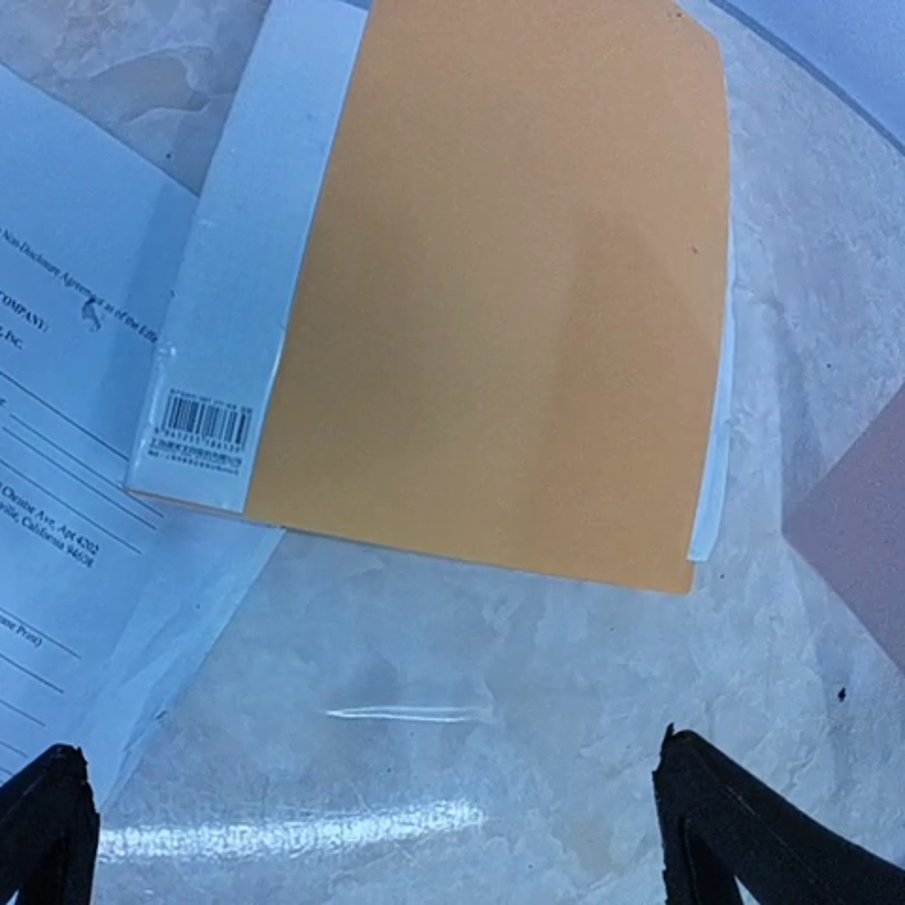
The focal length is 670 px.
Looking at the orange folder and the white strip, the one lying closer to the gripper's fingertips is the white strip.
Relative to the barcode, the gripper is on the right.
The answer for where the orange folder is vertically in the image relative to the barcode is up.
